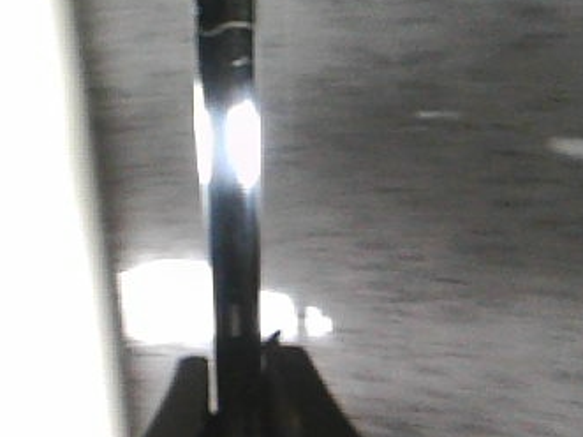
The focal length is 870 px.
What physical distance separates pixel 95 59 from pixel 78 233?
0.041 meters

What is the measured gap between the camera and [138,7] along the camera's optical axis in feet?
0.639

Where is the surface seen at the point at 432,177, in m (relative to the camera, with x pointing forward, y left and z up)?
(0.198, -0.032, 0.009)

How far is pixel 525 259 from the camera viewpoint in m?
0.200

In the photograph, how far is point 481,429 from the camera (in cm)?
20.8

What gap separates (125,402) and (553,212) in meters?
0.109

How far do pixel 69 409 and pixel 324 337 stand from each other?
0.064 m

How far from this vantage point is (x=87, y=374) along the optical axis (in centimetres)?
20.8

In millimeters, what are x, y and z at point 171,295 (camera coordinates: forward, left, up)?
(206, 28, -18)

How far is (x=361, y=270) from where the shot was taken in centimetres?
20.3

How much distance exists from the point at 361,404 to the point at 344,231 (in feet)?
0.135

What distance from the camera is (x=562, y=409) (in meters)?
0.206

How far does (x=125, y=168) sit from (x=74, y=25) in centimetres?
3.5

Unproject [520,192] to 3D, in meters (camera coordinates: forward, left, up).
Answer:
(0.198, -0.051, 0.006)

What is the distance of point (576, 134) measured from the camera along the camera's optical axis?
0.195 metres

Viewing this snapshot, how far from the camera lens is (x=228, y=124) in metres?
0.087

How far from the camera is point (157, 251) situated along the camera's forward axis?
0.204m

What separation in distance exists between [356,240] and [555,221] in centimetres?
4.4
